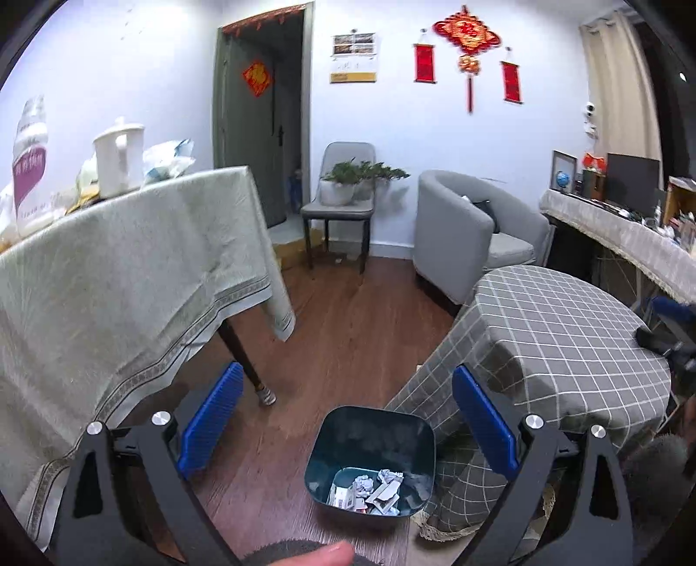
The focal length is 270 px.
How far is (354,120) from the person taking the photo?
1560mm

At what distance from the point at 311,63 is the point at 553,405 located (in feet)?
7.050

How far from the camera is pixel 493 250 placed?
1125 millimetres

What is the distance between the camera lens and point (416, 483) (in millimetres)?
479

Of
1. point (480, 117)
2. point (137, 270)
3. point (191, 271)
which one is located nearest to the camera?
point (137, 270)

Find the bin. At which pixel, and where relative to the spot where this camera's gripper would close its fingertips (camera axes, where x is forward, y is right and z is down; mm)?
(369, 461), offset (464, 64, 421)

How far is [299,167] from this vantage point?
2850 millimetres

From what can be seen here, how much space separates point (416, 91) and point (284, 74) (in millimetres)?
1649

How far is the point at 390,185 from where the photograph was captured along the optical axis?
1734 mm

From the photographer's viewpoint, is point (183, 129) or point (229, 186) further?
point (183, 129)

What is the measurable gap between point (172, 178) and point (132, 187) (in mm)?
222

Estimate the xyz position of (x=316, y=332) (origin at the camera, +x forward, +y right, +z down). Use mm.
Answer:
(1175, -132, 196)

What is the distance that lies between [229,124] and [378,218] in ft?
5.130

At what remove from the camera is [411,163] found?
1626mm

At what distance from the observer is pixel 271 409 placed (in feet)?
2.627

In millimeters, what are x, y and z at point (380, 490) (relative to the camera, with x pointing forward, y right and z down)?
(513, 85, 492)

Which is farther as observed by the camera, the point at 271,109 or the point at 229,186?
the point at 271,109

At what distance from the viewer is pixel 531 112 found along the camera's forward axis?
3.973 feet
